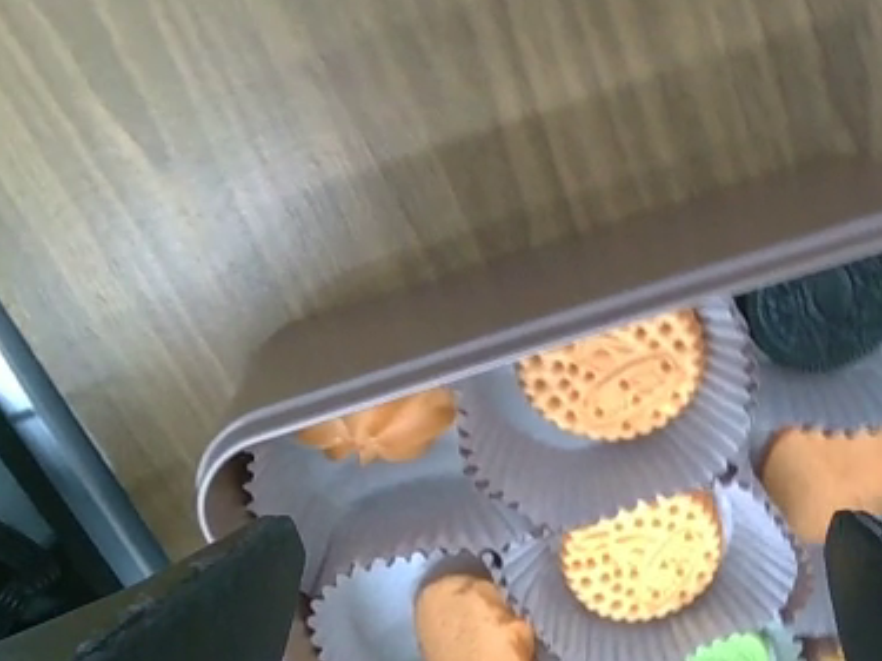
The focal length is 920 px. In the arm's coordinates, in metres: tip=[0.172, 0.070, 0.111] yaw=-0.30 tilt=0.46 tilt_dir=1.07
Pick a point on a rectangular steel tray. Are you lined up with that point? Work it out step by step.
Rectangular steel tray: at (826, 215)
Where the gripper would land: (519, 319)
Offset right in the image ≈ 0.065 m
Offset up in the image ≈ 0.034 m
Image right, in the arm's axes = (cos(yaw), sin(yaw)) = (cos(-0.30), sin(-0.30)) = (0.955, -0.296)
Image up, in the arm's axes = (-sin(yaw), cos(yaw)) = (0.296, 0.955)
Move = offset right * image right + offset up * image up = 0.065 * (0.955, -0.296) + 0.034 * (0.296, 0.955) = (0.072, 0.013) m
New position = tip + move = (0.172, 0.070) + (0.072, 0.013) = (0.244, 0.083) m
Distance to move = sqrt(0.072^2 + 0.013^2) = 0.073 m
Lined up (within 0.02 m)? 0.073 >= 0.02, so no
